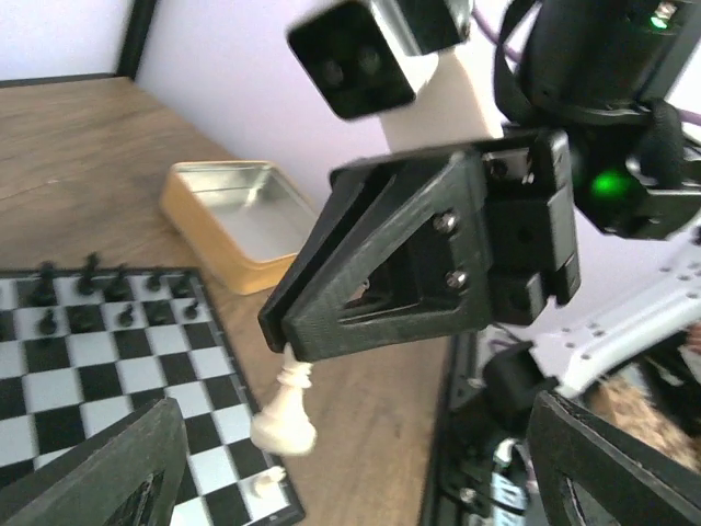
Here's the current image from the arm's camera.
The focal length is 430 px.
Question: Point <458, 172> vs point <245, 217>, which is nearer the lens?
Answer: point <458, 172>

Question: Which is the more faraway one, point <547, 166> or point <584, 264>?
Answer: point <584, 264>

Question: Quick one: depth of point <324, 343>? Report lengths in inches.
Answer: 5.0

